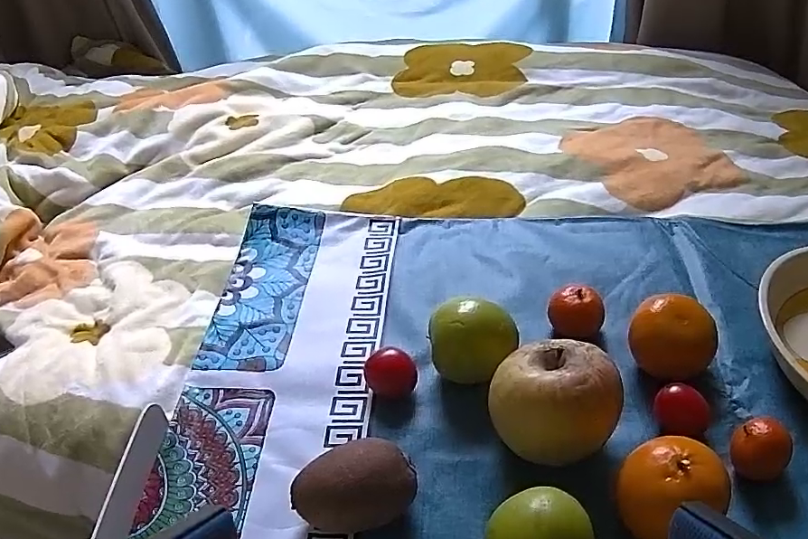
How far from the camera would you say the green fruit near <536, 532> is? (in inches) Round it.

About 12 in from the camera.

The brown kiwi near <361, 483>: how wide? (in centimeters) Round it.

Approximately 5 cm.

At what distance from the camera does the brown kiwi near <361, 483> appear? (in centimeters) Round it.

Somewhere near 34 cm.

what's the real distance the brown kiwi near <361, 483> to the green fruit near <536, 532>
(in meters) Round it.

0.09 m or so.

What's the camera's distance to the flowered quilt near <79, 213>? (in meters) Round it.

Maybe 0.97 m.

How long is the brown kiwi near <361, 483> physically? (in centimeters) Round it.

Estimated 7 cm.

